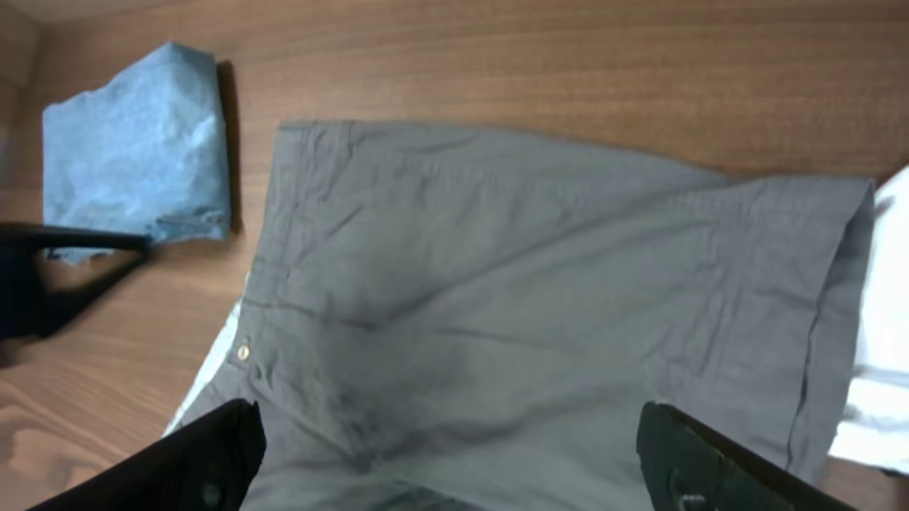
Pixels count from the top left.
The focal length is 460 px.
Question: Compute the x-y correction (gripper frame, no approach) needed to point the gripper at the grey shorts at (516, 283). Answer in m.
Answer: Right by 0.053 meters, then down by 0.112 meters.

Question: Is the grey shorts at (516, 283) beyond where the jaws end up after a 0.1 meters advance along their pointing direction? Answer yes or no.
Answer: Yes.

